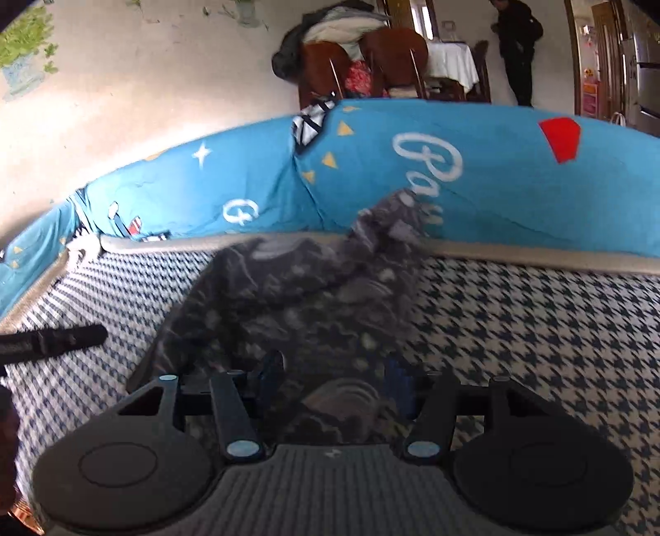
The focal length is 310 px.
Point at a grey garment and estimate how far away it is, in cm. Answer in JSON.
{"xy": [333, 308], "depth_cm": 25.2}
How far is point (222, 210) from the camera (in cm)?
47.1
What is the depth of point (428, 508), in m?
0.04
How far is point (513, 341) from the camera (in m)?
0.24
